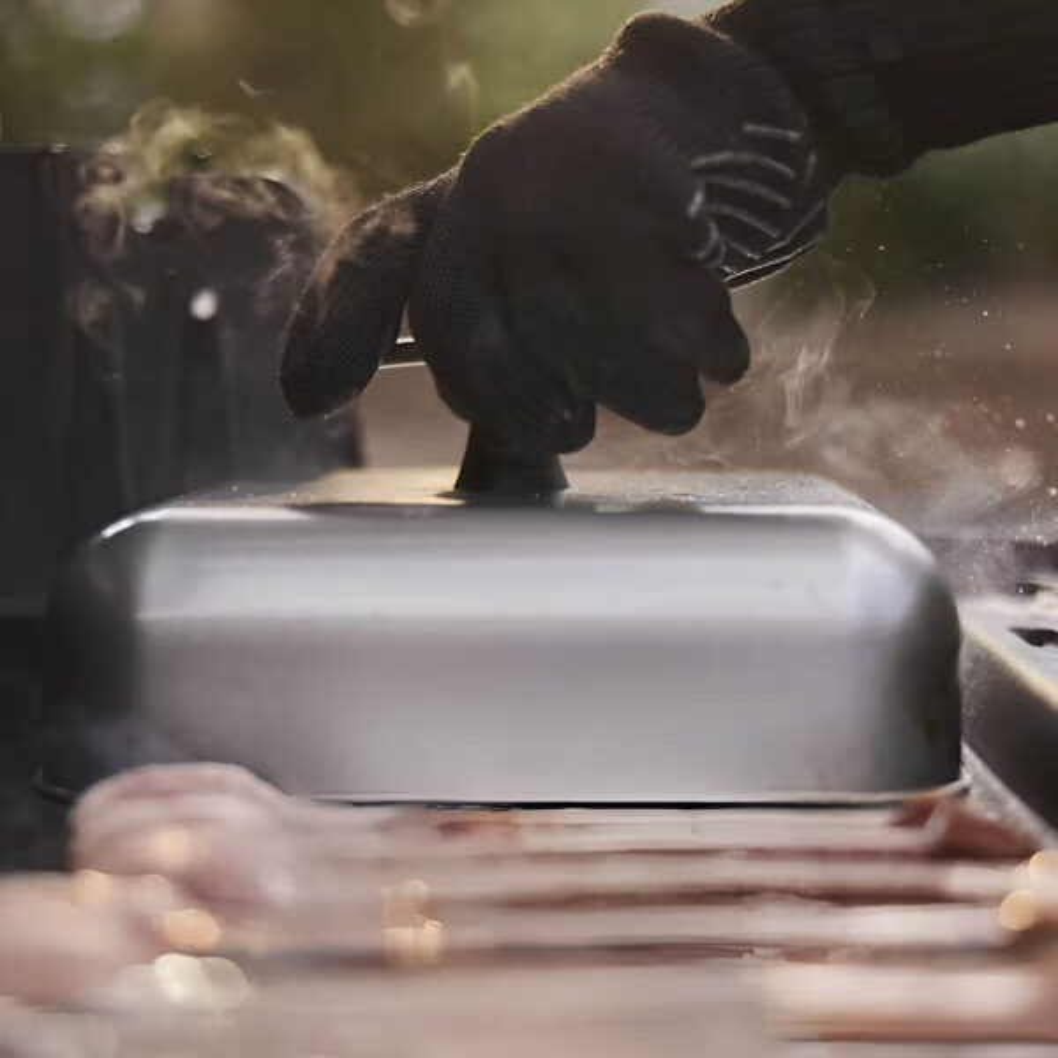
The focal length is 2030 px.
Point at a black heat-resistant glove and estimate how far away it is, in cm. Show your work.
Pixel: (579, 247)
Opposite edges: (293, 406), (806, 120)
Apparent span = √((806 − 293)² + (406 − 120)²) = 587 px
True span ≈ 17.4 cm
Distance = focal length × true span ÷ apparent span = 2030 × 17.4 ÷ 587 = 60.2 cm
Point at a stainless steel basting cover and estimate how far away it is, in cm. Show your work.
Pixel: (521, 640)
Opposite edges: (55, 619), (951, 655)
Apparent span = √((951 − 55)² + (655 − 619)²) = 897 px
True span ≈ 24.2 cm
Distance = focal length × true span ÷ apparent span = 2030 × 24.2 ÷ 897 = 54.8 cm
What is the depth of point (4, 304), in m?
0.79
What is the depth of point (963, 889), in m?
0.48
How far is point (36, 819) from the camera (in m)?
0.54
